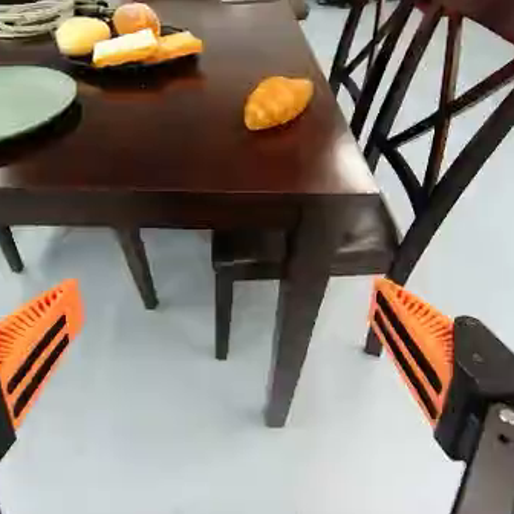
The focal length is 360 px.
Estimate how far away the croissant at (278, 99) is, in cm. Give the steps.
True size ≈ 7.3 cm
Edges: (278, 75), (278, 127)
Size in the image = 127 - 75 = 52 px
Depth = focal length × true size / size in the image = 360 × 7.3 / 52 = 50.5 cm
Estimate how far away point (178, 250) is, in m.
1.309
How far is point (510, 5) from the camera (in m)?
0.543
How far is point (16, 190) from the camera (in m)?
0.382
